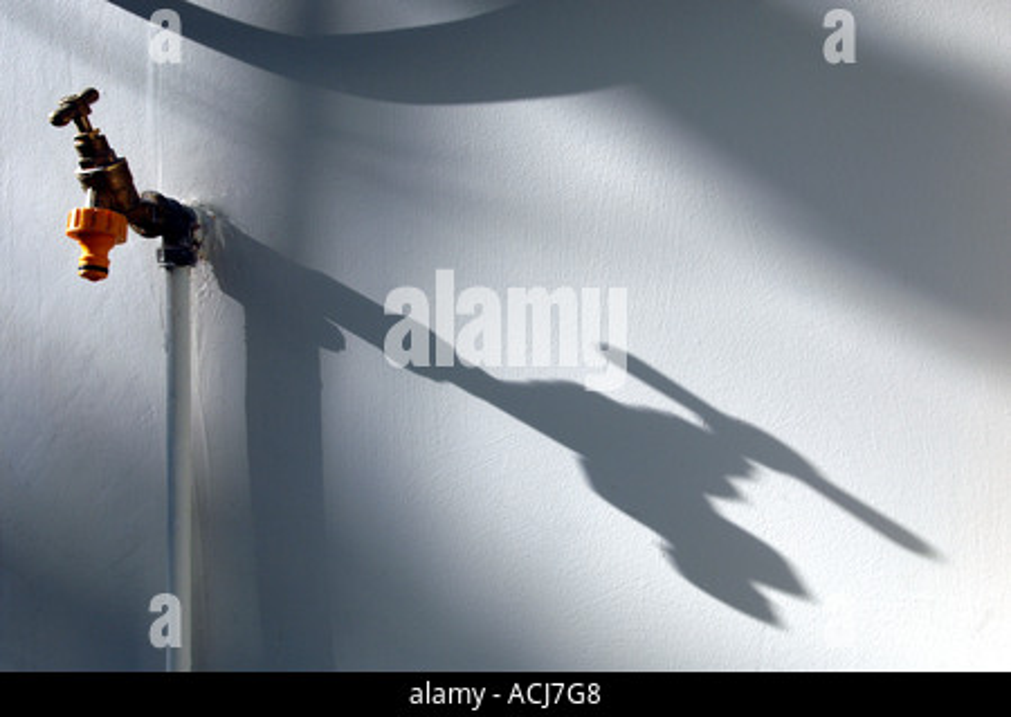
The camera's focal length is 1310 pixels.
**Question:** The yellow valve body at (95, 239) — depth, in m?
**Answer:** About 0.840 m.

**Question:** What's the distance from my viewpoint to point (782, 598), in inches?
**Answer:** Point (782, 598) sits about 33.0 in away.

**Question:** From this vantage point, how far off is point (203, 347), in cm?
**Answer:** That's 92.6 cm.

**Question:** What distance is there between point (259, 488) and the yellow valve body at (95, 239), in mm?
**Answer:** ~203 mm

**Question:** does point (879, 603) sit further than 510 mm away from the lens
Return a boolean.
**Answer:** True

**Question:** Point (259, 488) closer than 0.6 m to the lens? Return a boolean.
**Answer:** False

